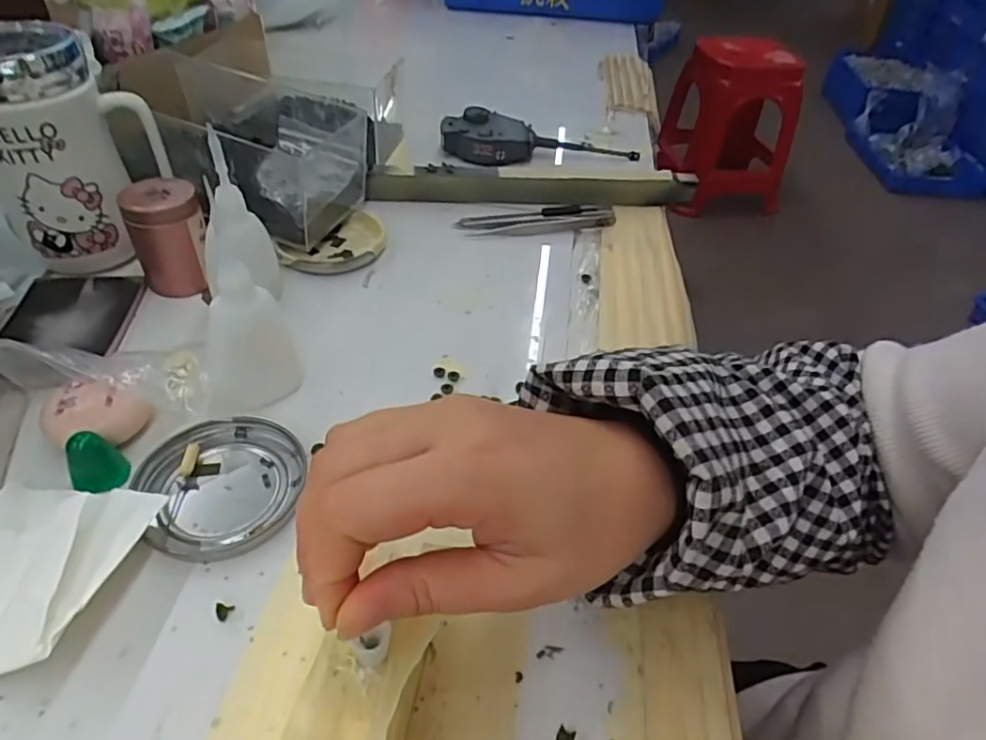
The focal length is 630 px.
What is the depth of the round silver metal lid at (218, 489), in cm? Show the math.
Edge pixels: (129, 484), (303, 484)
Real size ≈ 8.5 cm
Size in the image = 303 - 129 = 174 px
Distance from the camera = focal length * real size / size in the image = 630 * 8.5 / 174 = 30.8 cm
